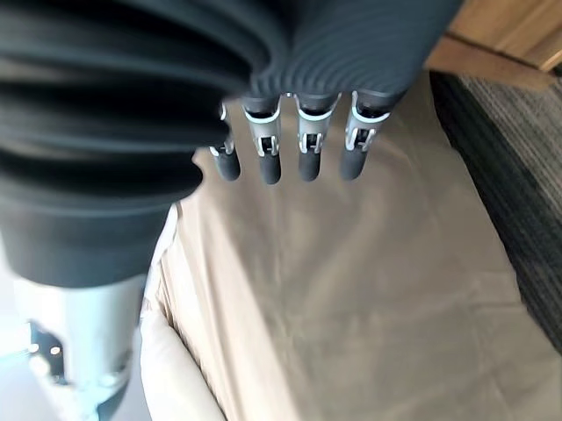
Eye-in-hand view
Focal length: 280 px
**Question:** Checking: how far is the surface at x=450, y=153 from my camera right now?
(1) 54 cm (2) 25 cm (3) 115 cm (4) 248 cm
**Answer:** 1

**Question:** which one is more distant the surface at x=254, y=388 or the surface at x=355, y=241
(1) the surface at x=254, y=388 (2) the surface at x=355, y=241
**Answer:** 2

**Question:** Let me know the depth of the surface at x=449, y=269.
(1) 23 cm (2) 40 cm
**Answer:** 2

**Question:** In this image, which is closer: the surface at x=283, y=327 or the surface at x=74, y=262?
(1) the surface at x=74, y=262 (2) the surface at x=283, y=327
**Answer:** 1

